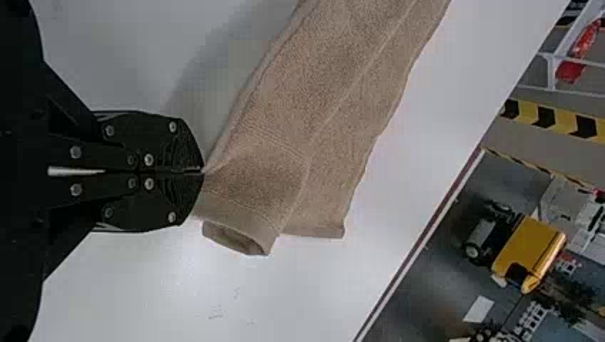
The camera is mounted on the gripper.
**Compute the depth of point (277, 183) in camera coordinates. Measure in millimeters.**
Roughly 268 millimeters.

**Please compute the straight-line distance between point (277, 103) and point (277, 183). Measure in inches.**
That's roughly 2.7 inches.

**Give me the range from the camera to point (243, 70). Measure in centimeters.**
That's 23.6 centimeters.

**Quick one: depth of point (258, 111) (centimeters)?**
Approximately 24.7 centimeters.

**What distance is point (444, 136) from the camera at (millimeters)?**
Maybe 446 millimeters.

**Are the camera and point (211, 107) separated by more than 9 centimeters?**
yes

